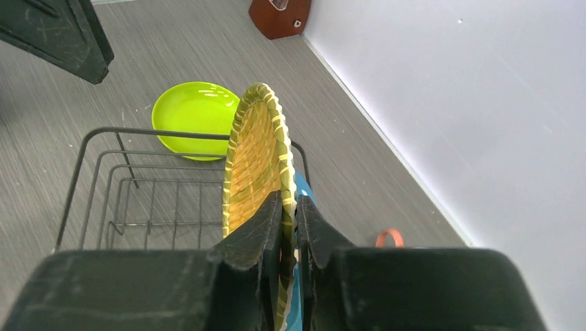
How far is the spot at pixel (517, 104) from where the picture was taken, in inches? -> Roughly 16.6 inches.
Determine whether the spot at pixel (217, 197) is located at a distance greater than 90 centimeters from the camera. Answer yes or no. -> No.
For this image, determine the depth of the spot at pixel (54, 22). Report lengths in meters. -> 0.153 meters from the camera.
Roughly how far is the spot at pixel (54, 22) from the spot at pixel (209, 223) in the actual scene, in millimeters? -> Roughly 299 millimeters.
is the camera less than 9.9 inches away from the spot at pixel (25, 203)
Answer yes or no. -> No.
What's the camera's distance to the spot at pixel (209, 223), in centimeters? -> I'd say 40.9 centimeters.
